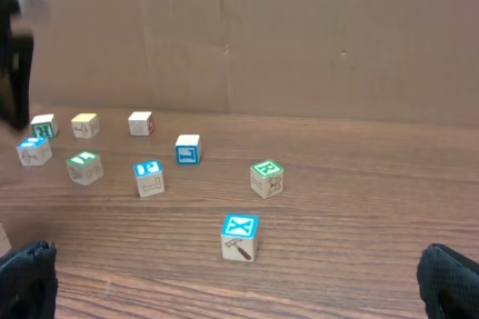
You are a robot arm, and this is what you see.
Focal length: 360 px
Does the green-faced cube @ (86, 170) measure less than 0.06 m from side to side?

Yes

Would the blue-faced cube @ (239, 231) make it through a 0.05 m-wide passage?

Yes

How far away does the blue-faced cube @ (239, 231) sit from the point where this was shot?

0.325 m

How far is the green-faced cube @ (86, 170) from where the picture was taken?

0.453 m

